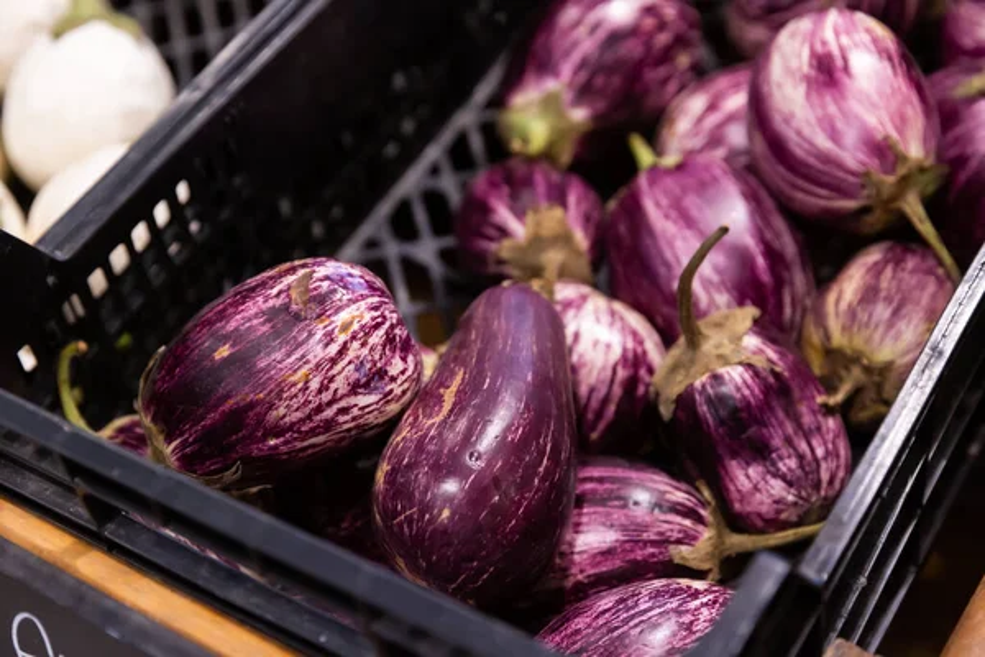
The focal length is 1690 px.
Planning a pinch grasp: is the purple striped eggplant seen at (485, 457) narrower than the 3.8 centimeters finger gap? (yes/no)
No
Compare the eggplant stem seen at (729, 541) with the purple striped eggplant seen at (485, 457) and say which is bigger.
The purple striped eggplant
